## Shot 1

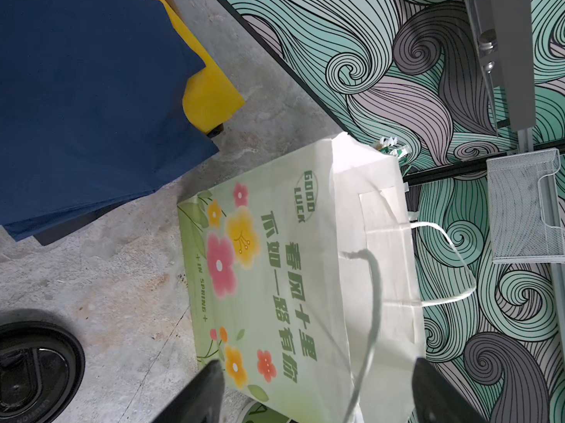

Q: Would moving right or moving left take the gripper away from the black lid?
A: right
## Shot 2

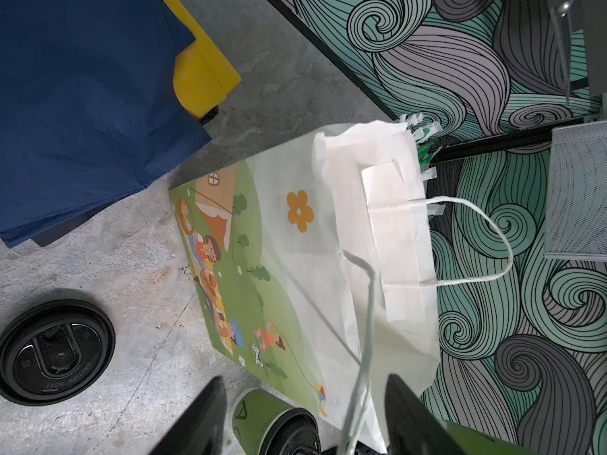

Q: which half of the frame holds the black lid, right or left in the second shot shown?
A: left
